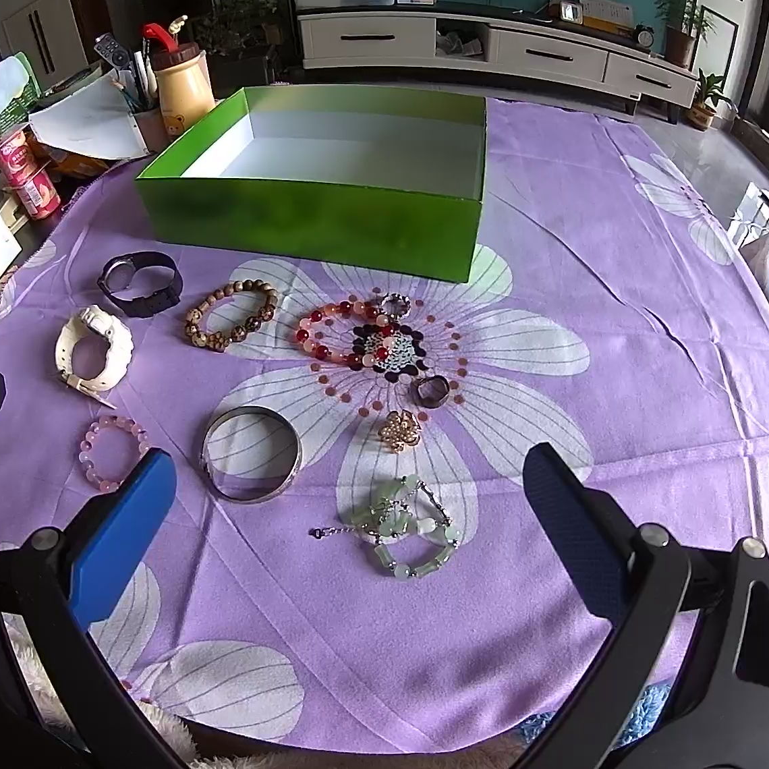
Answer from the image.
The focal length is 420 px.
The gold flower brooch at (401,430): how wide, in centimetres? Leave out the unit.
2.4
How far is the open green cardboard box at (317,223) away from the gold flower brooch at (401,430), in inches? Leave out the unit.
6.2
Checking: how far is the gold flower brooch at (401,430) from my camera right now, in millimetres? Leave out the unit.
219
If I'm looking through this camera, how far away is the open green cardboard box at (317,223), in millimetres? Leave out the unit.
290
